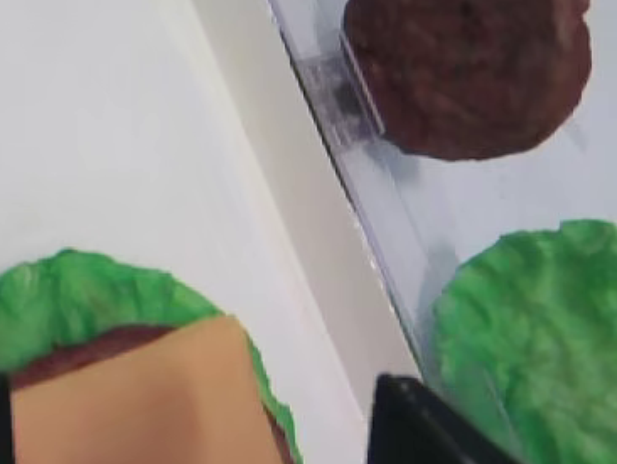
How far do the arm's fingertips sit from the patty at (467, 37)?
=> The gap is 205mm.
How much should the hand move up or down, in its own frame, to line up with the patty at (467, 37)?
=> Move 24mm up.
